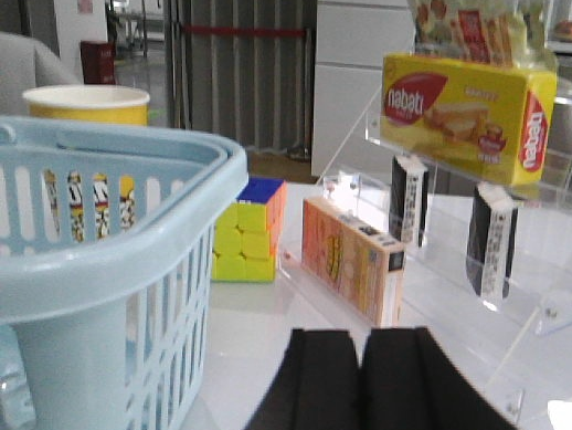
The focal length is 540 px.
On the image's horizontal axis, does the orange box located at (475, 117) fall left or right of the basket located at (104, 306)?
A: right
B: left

A

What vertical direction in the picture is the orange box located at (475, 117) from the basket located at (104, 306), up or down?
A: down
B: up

B

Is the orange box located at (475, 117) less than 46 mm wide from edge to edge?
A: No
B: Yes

A

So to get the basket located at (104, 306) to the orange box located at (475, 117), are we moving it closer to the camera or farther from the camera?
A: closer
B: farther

B

